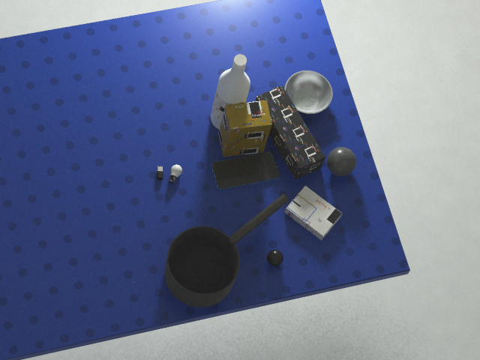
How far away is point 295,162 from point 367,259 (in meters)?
0.292

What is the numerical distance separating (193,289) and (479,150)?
156.0cm

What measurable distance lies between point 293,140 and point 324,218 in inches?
8.08

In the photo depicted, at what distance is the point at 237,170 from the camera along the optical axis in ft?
11.890

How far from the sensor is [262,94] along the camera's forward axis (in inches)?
143.69

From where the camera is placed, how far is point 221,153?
3647 mm

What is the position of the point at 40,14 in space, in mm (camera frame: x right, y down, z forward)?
(-637, -529, 4737)

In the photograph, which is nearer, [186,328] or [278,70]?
[278,70]

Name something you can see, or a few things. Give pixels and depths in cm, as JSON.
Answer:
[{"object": "bottle", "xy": [230, 89], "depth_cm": 349.1}, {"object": "bowl", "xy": [309, 91], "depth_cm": 374.2}]

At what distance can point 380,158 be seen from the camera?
4.677m

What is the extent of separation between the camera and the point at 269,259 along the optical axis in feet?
11.535

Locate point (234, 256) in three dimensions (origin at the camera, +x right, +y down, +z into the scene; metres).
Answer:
(-0.013, 0.181, 3.480)

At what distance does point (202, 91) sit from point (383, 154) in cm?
112.6

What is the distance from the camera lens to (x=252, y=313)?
14.487ft

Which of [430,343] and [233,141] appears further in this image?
[430,343]

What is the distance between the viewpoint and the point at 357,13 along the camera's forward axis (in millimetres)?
4884

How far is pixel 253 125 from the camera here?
11.521 feet
